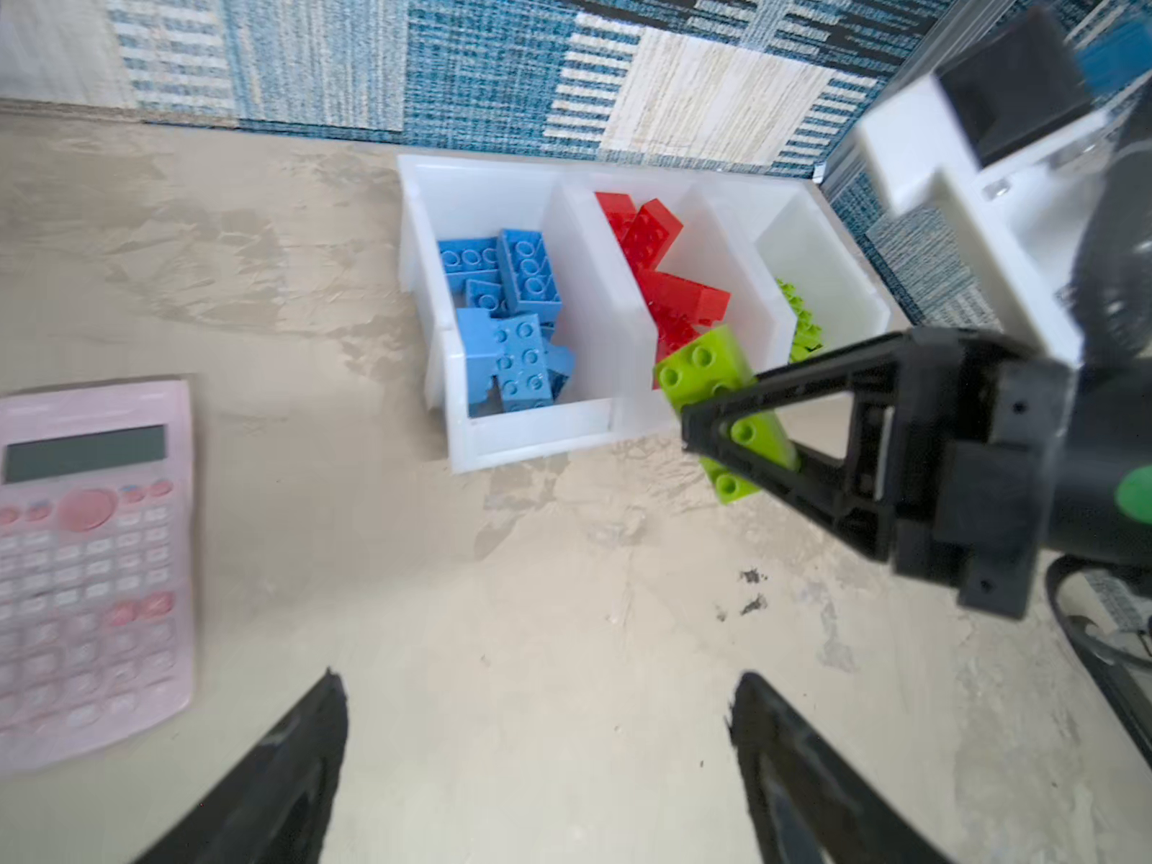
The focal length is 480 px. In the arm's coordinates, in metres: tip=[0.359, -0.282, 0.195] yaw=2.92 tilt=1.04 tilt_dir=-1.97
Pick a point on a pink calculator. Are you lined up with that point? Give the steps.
Pink calculator: at (83, 637)
Going straight down, the gripper lands at: (427, 721)
Offset right in the image ≈ -0.148 m
Offset up in the image ≈ 0.028 m
Image right, in the arm's axes = (cos(yaw), sin(yaw)) = (cos(2.92), sin(2.92)) = (-0.976, 0.220)
Image up, in the arm's axes = (-sin(yaw), cos(yaw)) = (-0.220, -0.976)
Move = offset right × image right + offset up × image up = -0.148 × (-0.976, 0.220) + 0.028 × (-0.220, -0.976) = (0.138, -0.060) m
Goal = tip + move = (0.359, -0.282) + (0.138, -0.060) = (0.497, -0.342) m
Distance to move = √(0.138² + (-0.060)²) = 0.150 m
Lined up (within 0.02 m)? 0.150 ≥ 0.02, so no
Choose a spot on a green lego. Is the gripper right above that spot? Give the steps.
Green lego: at (707, 370)
Going straight down, the gripper lands at: (427, 721)
Offset right in the image ≈ 0.084 m
Offset up in the image ≈ 0.112 m
Image right, in the arm's axes = (cos(yaw), sin(yaw)) = (cos(2.92), sin(2.92)) = (-0.976, 0.220)
Image up, in the arm's axes = (-sin(yaw), cos(yaw)) = (-0.220, -0.976)
Move = offset right × image right + offset up × image up = 0.084 × (-0.976, 0.220) + 0.112 × (-0.220, -0.976) = (-0.107, -0.091) m
Goal = tip + move = (0.359, -0.282) + (-0.107, -0.091) = (0.252, -0.373) m
Distance to move = √((-0.107)² + (-0.091)²) = 0.140 m
Lined up (within 0.02 m)? 0.140 ≥ 0.02, so no
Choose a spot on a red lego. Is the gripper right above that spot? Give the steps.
Red lego: at (616, 205)
Going straight down, the gripper lands at: (427, 721)
Offset right in the image ≈ 0.096 m
Offset up in the image ≈ 0.308 m
Image right, in the arm's axes = (cos(yaw), sin(yaw)) = (cos(2.92), sin(2.92)) = (-0.976, 0.220)
Image up, in the arm's axes = (-sin(yaw), cos(yaw)) = (-0.220, -0.976)
Move = offset right × image right + offset up × image up = 0.096 × (-0.976, 0.220) + 0.308 × (-0.220, -0.976) = (-0.161, -0.279) m
Goal = tip + move = (0.359, -0.282) + (-0.161, -0.279) = (0.198, -0.561) m
Distance to move = √((-0.161)² + (-0.279)²) = 0.322 m
Lined up (within 0.02 m)? 0.322 ≥ 0.02, so no
